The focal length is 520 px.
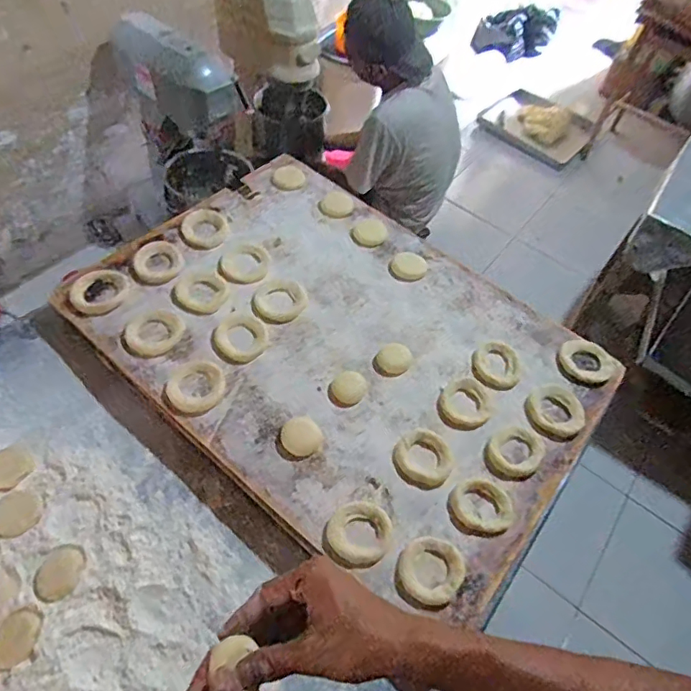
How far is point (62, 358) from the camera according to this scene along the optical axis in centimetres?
62.6

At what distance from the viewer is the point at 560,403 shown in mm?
608

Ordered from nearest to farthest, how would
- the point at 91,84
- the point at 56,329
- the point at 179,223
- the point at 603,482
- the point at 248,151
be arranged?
1. the point at 56,329
2. the point at 179,223
3. the point at 603,482
4. the point at 91,84
5. the point at 248,151

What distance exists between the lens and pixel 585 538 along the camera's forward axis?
147.2 cm

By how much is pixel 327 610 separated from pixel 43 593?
280mm

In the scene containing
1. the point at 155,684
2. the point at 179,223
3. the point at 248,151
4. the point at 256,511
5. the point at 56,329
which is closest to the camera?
the point at 155,684

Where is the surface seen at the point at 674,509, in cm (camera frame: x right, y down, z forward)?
(93.9, 46.8, 148.9)

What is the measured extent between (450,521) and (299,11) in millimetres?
1729

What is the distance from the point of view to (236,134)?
192.7cm

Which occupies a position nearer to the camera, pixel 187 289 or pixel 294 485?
pixel 294 485

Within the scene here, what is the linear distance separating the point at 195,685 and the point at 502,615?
1208mm

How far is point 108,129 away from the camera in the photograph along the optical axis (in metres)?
1.773

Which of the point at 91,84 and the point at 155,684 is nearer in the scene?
the point at 155,684

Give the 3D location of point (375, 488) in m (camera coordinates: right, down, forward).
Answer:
(0.030, 0.145, 0.531)

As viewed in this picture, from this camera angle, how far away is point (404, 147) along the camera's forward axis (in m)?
1.569

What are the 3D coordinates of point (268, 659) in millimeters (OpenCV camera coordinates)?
(-53, 216, 359)

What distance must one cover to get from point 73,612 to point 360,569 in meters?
0.257

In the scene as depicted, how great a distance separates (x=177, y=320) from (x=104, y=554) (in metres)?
0.266

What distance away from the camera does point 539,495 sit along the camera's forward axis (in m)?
0.546

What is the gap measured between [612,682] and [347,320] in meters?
0.439

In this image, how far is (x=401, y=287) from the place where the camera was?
69.2 cm

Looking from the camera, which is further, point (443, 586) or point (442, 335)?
point (442, 335)

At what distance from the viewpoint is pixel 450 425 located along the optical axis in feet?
1.906
